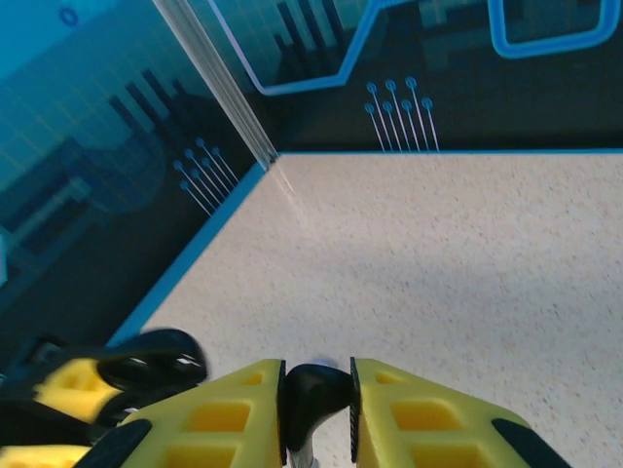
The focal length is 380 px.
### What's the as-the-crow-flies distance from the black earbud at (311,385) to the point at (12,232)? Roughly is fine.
0.69 m

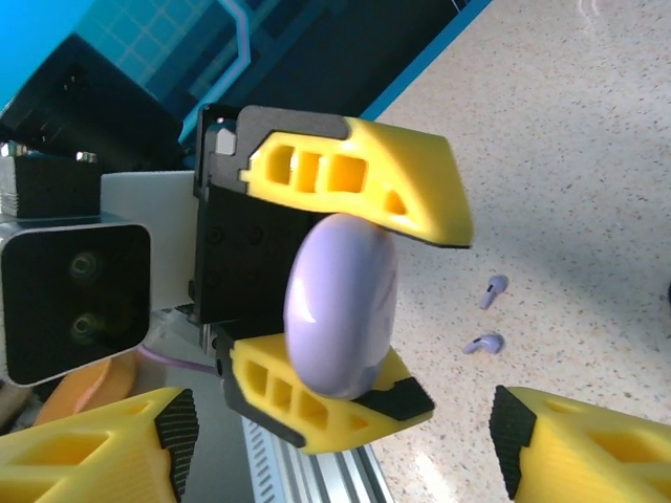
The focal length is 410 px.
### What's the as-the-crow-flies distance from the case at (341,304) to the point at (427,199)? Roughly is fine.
0.03 m

